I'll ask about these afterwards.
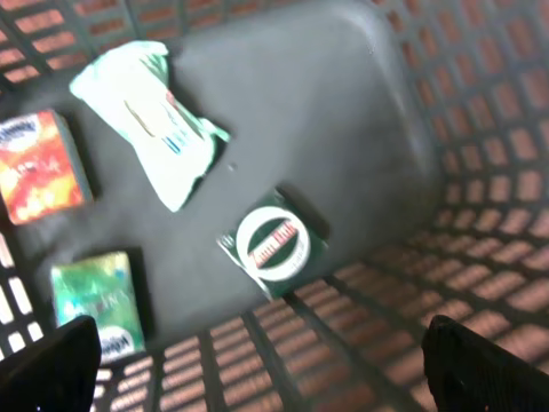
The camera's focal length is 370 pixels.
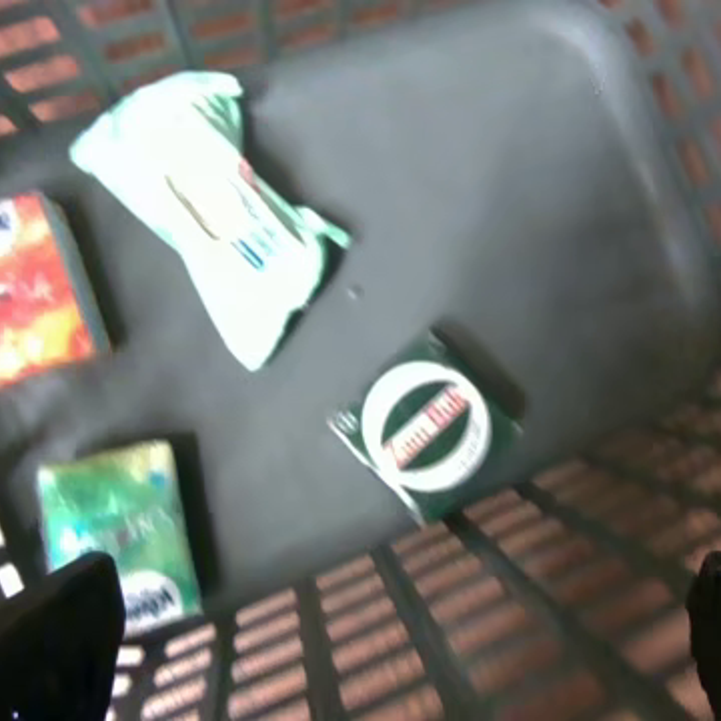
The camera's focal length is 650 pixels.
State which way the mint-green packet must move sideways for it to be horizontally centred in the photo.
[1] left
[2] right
2
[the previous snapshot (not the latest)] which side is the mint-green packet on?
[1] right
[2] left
2
